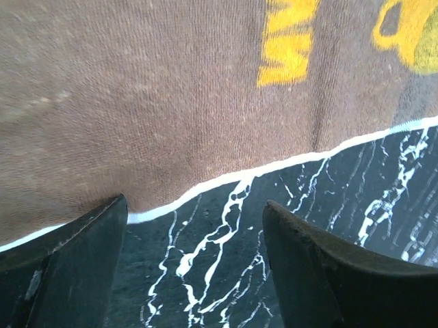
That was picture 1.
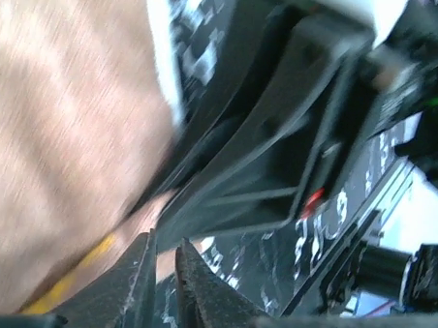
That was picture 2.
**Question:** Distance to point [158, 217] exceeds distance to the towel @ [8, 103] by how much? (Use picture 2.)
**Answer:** About 48 mm.

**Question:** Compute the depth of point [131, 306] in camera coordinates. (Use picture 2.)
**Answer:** About 84 mm.

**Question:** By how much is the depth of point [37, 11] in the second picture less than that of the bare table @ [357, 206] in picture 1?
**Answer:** 160 mm.

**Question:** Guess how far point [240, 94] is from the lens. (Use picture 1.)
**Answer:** About 173 mm.

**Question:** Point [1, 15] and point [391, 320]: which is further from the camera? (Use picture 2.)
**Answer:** Point [1, 15].

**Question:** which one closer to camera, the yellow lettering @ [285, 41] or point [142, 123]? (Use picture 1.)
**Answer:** Point [142, 123].

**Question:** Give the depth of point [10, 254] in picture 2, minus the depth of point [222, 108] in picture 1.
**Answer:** -25 mm.

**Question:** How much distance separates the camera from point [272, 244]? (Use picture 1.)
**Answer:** About 131 mm.

